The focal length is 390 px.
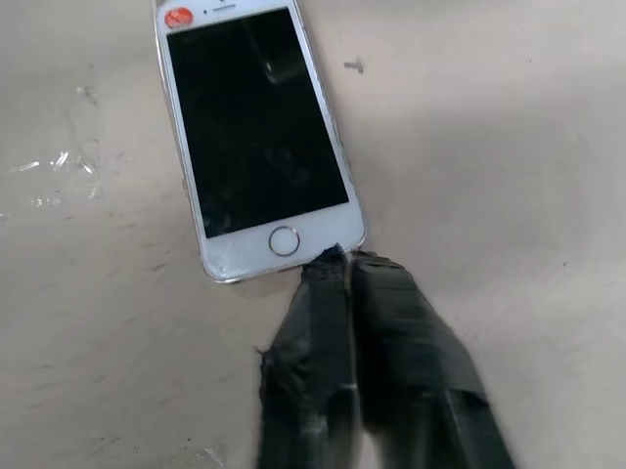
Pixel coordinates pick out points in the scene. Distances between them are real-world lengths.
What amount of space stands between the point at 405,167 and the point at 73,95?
137 mm

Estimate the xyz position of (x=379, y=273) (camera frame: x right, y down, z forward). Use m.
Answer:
(0.014, 0.008, 0.079)

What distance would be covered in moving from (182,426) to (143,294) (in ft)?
0.160

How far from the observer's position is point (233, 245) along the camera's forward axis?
13.4cm

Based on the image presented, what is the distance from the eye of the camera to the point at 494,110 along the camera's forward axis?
0.157 m

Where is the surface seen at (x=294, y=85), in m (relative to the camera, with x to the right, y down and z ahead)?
(-0.006, -0.057, 0.147)

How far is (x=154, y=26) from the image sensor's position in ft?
0.520

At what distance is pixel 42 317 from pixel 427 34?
0.189 meters

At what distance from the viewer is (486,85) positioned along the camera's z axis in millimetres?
159

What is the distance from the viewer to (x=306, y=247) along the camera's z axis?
13.4 cm

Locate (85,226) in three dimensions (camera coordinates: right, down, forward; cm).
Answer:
(-8.6, -0.3, 14.7)

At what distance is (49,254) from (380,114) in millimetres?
139

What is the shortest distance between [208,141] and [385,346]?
10.7cm

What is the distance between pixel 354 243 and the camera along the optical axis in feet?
0.449

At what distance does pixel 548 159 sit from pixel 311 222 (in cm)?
9.9

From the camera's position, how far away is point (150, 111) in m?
0.153

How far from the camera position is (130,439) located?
133mm

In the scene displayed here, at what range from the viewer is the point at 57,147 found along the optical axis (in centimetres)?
15.2
